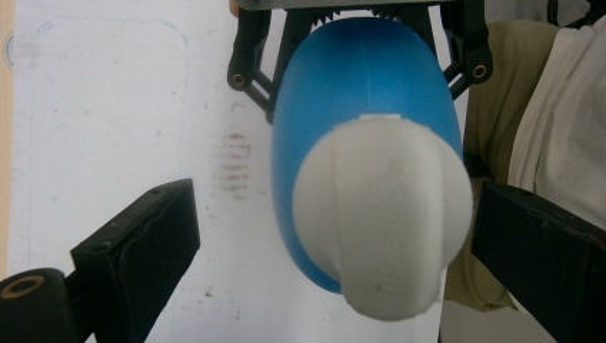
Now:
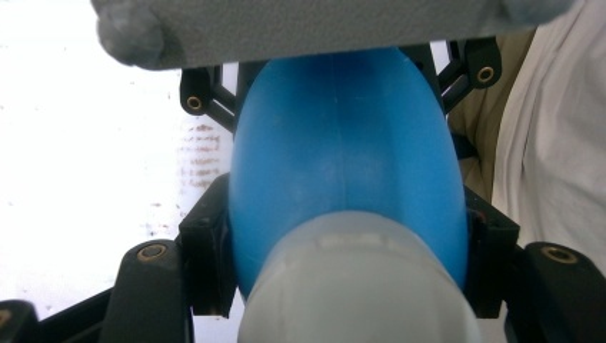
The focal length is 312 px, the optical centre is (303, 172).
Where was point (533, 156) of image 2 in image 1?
[544, 176]
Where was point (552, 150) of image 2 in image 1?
[562, 171]
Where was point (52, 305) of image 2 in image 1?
hidden
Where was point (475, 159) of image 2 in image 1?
[487, 178]
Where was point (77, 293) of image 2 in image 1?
hidden
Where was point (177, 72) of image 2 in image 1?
[215, 85]
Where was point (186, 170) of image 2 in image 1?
[217, 175]
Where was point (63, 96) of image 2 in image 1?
[111, 103]
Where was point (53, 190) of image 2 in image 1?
[95, 188]
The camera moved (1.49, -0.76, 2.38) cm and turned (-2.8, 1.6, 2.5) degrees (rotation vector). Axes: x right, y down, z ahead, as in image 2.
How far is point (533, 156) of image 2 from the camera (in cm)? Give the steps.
Match in image 1: (544, 176)
Lens distortion: small
Without the rotation = (544, 176) rotated by (2.8, -1.6, -2.5) degrees = (530, 151)
Disparity in y = 151 − 156 = -5 px, too small to triangulate
Depth by eye ≈ 32.6 cm
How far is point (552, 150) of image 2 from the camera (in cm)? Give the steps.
Match in image 1: (562, 171)
Lens distortion: small
Without the rotation = (562, 171) rotated by (2.8, -1.6, -2.5) degrees = (548, 145)
Disparity in y = 145 − 150 = -5 px, too small to triangulate
Depth by eye ≈ 30.8 cm
